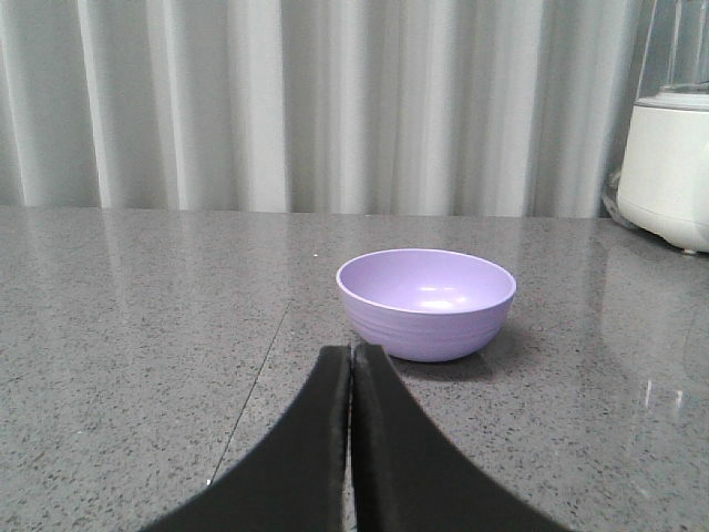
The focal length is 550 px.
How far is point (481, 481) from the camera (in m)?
0.070
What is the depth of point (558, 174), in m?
0.836
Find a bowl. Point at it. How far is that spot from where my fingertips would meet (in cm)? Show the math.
Where the fingertips would meet: at (355, 385), depth: about 12.0 cm
Bowl: at (428, 303), depth: about 46.1 cm
Forward = object depth - fingertip depth = 46.1 - 12.0 = 34.1 cm
Right of the fingertips: about 6.1 cm
Down from the fingertips: about 1.6 cm
Straight-line distance = sqrt(forward^2 + right^2 + down^2) = sqrt(34.1^2 + 6.1^2 + 1.6^2) = 34.7 cm
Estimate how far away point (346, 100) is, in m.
0.795
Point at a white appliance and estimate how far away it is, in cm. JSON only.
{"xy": [667, 167], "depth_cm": 63.4}
